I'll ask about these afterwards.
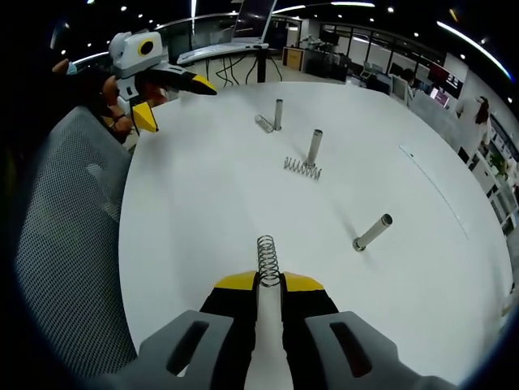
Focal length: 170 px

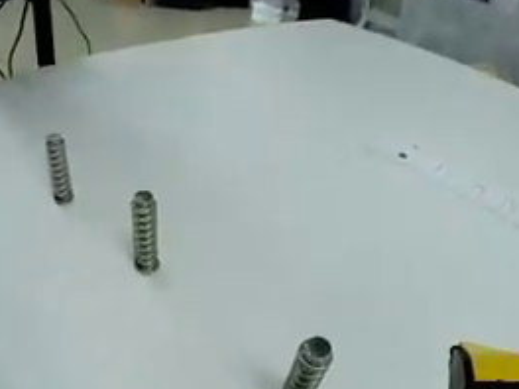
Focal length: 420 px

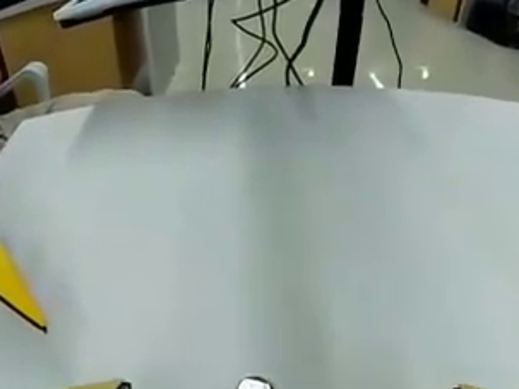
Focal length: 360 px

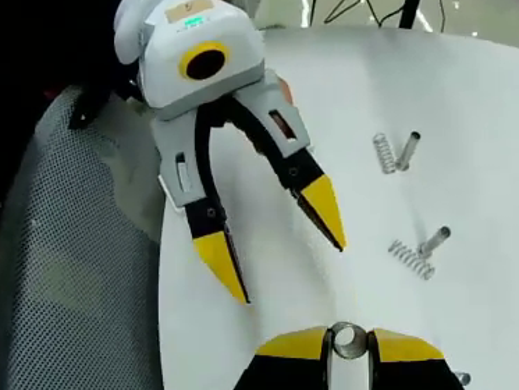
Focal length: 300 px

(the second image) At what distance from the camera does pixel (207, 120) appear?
Approximately 0.458 m.

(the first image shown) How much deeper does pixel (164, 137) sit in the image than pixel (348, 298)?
Pixel (164, 137) is 0.151 m farther back.

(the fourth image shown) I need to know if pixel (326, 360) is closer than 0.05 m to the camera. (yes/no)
no

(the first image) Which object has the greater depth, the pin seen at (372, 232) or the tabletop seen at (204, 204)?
It would be the tabletop.

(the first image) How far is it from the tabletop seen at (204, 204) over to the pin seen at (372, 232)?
Roughly 0.187 m.

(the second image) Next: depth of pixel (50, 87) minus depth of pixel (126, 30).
Looks like -3.241 m.

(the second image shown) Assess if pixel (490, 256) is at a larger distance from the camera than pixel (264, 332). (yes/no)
yes

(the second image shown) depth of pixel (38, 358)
It's roughly 0.193 m from the lens.

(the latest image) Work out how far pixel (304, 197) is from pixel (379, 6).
roughly 2.583 m

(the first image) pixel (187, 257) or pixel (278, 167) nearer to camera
Looks like pixel (187, 257).

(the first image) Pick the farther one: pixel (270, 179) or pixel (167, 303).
Pixel (270, 179) is the more distant one.

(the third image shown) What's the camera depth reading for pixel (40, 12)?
1.514 m or so.

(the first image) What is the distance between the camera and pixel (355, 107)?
0.432 m.

